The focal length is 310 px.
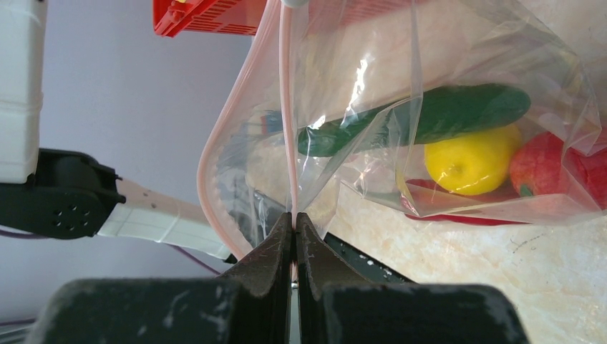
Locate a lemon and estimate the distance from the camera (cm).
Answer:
[469, 162], 24.6 cm

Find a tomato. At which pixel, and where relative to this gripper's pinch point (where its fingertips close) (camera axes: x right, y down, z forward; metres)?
(555,168), offset (0.179, -0.025, 0.064)

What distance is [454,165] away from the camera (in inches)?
9.96

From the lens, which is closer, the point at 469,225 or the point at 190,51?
the point at 469,225

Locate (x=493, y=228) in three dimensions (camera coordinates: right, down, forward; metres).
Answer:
(0.188, 0.054, 0.305)

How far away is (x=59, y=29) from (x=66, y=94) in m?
0.12

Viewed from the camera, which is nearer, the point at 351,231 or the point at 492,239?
the point at 492,239

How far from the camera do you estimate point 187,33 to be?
69.8 centimetres

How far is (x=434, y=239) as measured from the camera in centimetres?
35.9

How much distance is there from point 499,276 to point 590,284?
6.9 centimetres

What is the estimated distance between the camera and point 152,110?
696 mm

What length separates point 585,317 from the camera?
250 millimetres

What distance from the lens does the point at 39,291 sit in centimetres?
66.2

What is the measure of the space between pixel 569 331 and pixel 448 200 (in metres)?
0.15

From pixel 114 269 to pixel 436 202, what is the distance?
2.485ft

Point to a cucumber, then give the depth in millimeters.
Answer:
(444, 111), 220 millimeters

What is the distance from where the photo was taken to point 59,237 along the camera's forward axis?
0.33m

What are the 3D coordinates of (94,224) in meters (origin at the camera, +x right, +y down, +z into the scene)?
(-0.236, 0.057, 0.345)

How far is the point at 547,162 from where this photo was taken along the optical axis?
21.8 cm

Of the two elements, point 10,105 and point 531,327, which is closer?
point 10,105

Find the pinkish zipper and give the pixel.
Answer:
(285, 107)
